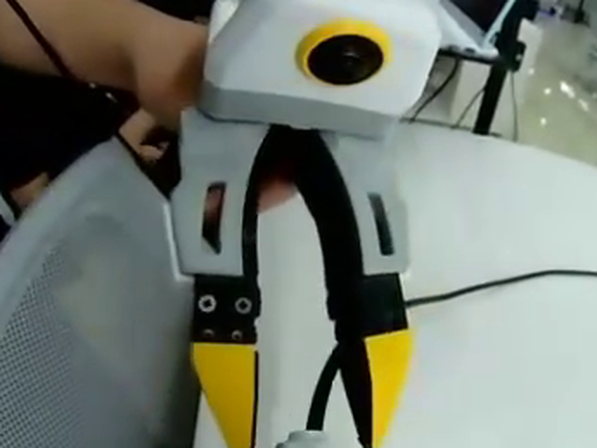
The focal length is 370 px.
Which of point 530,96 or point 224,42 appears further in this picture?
point 530,96

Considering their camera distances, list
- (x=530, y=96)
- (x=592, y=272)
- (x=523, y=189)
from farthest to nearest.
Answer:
(x=530, y=96) → (x=523, y=189) → (x=592, y=272)

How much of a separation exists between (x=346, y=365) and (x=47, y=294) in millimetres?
216

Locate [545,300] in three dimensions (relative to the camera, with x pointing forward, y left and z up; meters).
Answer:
(0.328, -0.269, -0.066)

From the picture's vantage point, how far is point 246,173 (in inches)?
4.99

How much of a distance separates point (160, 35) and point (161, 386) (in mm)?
266

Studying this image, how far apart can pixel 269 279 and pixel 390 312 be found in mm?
224

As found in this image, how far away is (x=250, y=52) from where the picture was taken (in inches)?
3.83

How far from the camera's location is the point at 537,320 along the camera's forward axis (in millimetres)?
310

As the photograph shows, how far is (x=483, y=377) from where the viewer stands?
0.894 feet

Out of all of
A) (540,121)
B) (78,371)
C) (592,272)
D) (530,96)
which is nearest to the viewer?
(78,371)

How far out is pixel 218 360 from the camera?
110 mm

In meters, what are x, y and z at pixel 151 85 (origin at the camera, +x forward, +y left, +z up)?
(0.161, 0.069, 0.071)

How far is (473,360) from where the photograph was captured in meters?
0.284

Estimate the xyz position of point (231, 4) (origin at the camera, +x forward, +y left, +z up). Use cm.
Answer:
(10.8, 2.2, 7.7)

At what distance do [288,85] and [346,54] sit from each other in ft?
0.072

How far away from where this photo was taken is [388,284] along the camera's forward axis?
0.440 ft

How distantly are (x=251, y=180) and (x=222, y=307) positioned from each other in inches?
1.90

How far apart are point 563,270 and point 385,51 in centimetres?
39.9

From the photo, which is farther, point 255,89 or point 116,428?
point 116,428

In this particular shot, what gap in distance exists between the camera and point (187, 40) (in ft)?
0.526

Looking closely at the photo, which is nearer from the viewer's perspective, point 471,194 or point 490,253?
point 490,253

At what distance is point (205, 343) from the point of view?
4.38 inches
